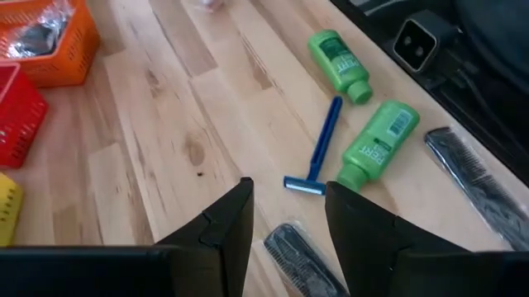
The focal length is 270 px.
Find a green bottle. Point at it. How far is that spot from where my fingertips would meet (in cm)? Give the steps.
Where the fingertips would meet: pixel (290, 198), depth ≈ 11.0 cm
Green bottle: pixel (368, 155), depth ≈ 24.2 cm
Ahead = object depth - fingertip depth = 24.2 - 11.0 = 13.2 cm
Right of the fingertips ≈ 8.3 cm
Down from the fingertips ≈ -1.5 cm
Distance = √(ahead² + right² + down²) = √(13.2² + 8.3² + (-1.5)²) = 15.7 cm
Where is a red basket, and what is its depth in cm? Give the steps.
Pixel: (22, 103)
Edge pixels: (23, 73), (23, 161)
Span in the image = 161 - 73 = 88 px
Physical span ≈ 10.0 cm
Depth = focal length × physical span / span in the image = 270 × 10.0 / 88 = 30.7 cm
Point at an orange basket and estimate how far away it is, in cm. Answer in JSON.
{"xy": [58, 69], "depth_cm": 32.3}
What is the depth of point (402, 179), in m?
0.254
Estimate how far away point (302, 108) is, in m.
0.303
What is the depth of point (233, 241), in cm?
6.8
